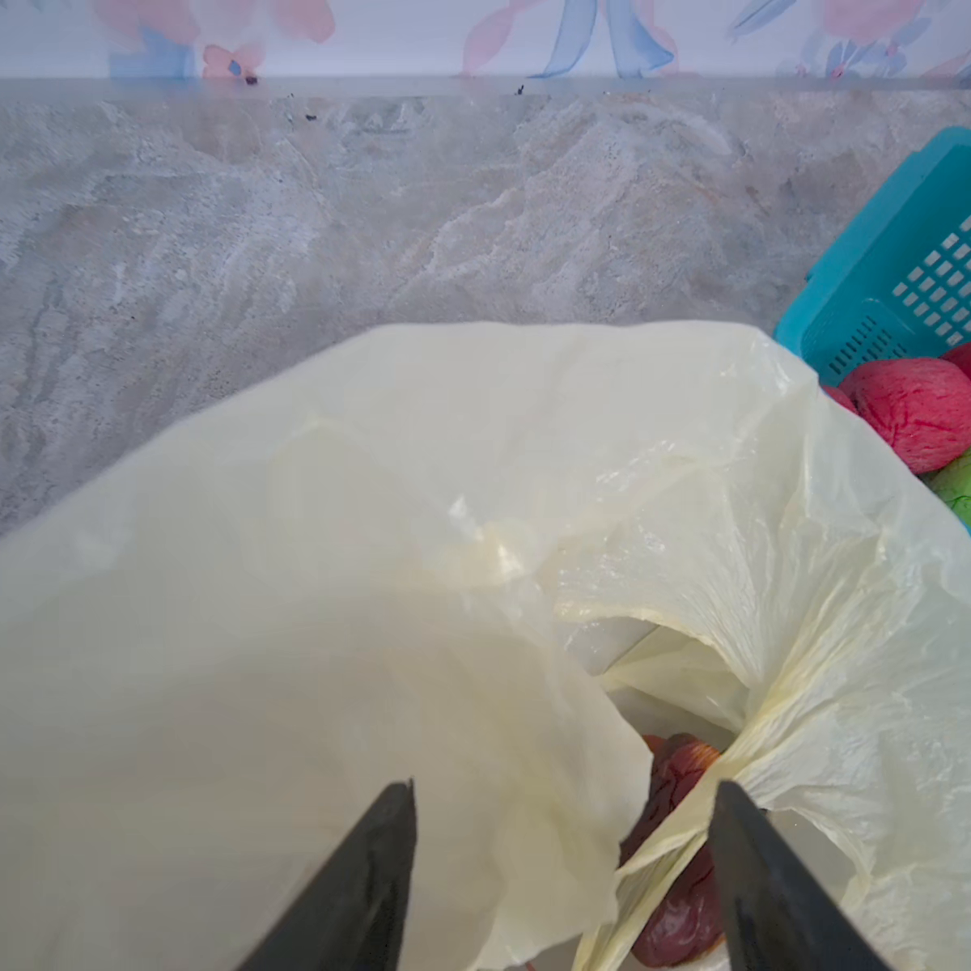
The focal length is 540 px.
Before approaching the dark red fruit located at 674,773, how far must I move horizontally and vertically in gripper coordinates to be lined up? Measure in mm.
47 millimeters right, then 121 millimeters down

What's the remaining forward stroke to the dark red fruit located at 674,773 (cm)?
approx. 9.7 centimeters

